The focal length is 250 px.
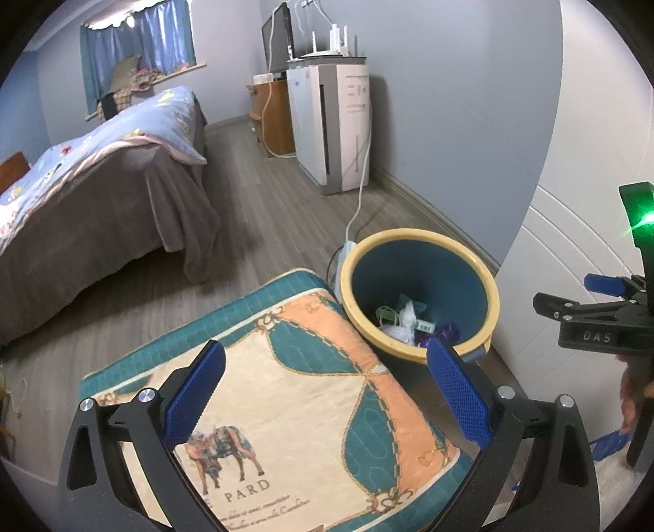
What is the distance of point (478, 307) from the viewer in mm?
368

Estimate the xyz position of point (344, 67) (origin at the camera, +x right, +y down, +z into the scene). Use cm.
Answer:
(6.1, -73.1, 69.4)

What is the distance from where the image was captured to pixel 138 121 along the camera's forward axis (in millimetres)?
499

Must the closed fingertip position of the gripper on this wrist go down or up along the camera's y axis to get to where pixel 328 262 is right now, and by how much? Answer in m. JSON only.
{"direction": "up", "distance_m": 0.059}

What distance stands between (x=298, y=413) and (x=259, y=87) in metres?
1.522

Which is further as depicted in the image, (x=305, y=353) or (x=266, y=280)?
(x=266, y=280)

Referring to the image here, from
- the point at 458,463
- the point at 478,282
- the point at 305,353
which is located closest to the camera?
the point at 458,463

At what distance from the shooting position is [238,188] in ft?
3.891

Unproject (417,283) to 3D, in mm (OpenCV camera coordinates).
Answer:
(189, 28, 507)

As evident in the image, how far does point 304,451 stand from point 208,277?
0.665 m

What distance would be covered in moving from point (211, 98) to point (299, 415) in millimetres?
3198

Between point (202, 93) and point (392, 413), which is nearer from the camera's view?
point (392, 413)

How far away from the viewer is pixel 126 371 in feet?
0.948

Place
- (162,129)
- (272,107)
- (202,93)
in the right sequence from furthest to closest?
(202,93) → (272,107) → (162,129)

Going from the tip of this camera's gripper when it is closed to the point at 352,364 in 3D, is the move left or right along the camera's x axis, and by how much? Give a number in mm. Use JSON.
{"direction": "right", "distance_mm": 33}

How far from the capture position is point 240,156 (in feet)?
5.055

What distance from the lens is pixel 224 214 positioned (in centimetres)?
102.3

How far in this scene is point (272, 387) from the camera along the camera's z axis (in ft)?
0.964

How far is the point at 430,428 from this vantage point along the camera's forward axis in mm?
237

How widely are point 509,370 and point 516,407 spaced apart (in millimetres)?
618

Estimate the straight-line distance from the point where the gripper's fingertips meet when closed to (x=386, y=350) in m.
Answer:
0.190

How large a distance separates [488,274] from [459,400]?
36.6cm

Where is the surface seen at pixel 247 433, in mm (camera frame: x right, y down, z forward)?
(-98, 201, 253)

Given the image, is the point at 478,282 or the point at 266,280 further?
the point at 266,280

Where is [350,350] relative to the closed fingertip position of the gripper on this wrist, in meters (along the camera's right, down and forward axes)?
(0.030, 0.071, 0.189)

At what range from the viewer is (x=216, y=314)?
0.362 m

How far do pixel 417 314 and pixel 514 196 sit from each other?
1.320 feet
